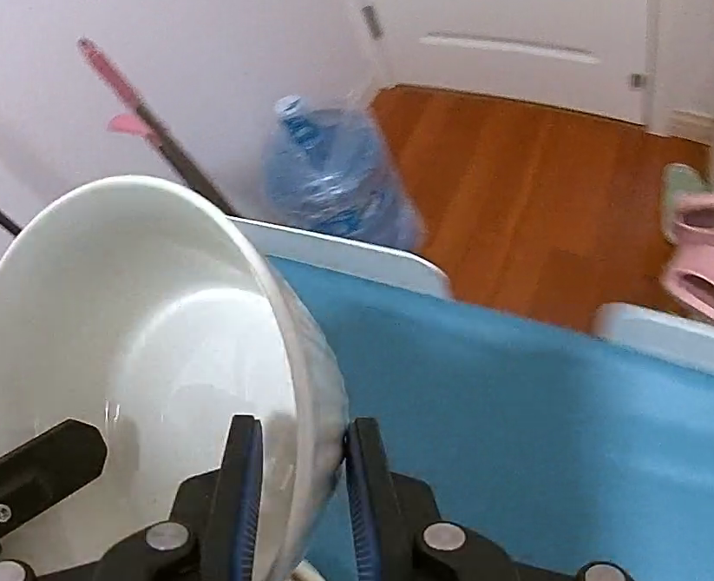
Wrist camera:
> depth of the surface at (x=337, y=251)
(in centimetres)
35.1 centimeters
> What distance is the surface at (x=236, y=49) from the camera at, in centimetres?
103.3 centimeters
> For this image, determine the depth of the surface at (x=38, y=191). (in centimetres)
75.7 centimeters
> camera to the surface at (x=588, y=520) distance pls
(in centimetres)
24.7 centimeters
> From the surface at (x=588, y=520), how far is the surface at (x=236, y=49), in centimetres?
107.6 centimeters
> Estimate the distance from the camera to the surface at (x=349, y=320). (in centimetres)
34.8 centimeters
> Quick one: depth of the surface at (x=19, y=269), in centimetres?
13.0 centimeters
